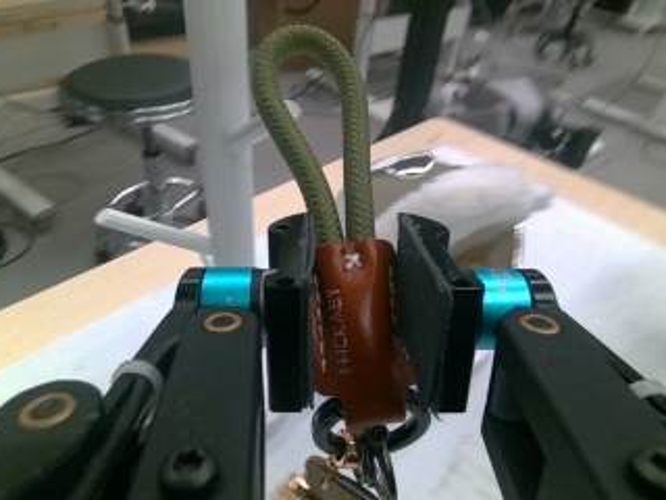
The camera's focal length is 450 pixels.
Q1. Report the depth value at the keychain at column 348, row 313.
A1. Roughly 0.097 metres.

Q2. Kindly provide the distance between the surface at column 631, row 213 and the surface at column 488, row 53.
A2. Roughly 2.846 metres.

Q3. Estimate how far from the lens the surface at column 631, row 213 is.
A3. Roughly 0.529 metres.

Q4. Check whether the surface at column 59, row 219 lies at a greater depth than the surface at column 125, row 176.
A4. No.

